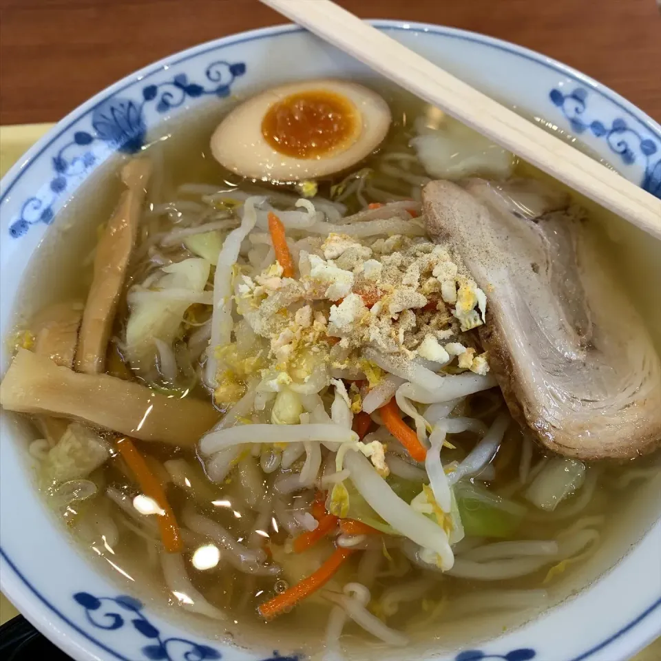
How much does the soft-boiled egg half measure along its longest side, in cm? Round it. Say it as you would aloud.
five centimetres
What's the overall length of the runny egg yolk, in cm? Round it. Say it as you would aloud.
three centimetres
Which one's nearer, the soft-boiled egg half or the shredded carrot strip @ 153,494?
the shredded carrot strip
